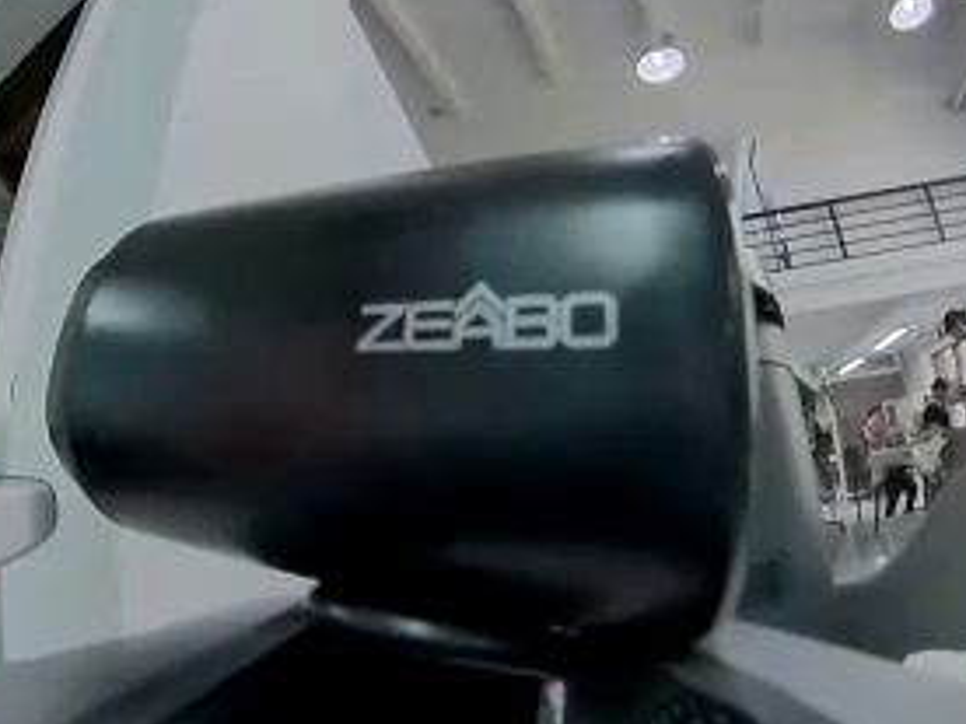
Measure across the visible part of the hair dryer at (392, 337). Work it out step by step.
Physical size ≈ 7.8 cm
Edge pixels: (373, 183), (428, 620)
Apparent size = sqrt((428 - 373)^2 + (620 - 183)^2) = 440 px
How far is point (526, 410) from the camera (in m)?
0.073
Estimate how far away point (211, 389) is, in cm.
8.9
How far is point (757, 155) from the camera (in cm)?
512.8
